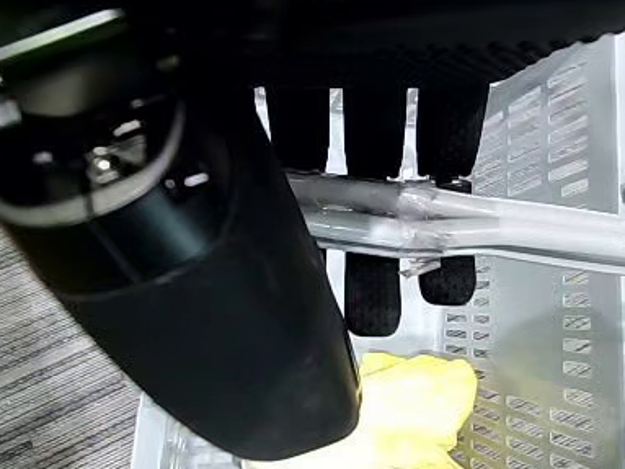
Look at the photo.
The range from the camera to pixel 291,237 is 2.6 inches.
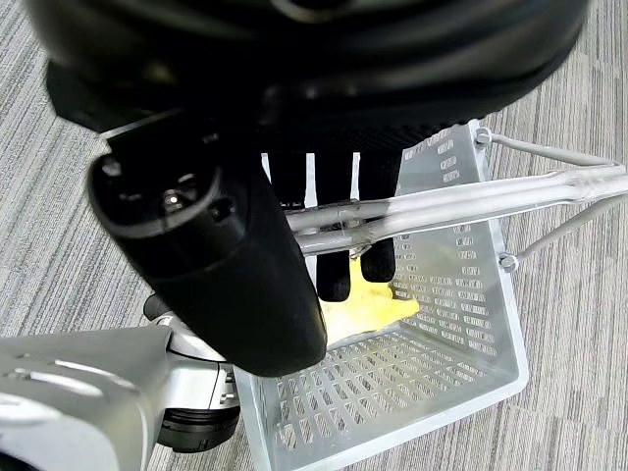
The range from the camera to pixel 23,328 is 21.5 inches.
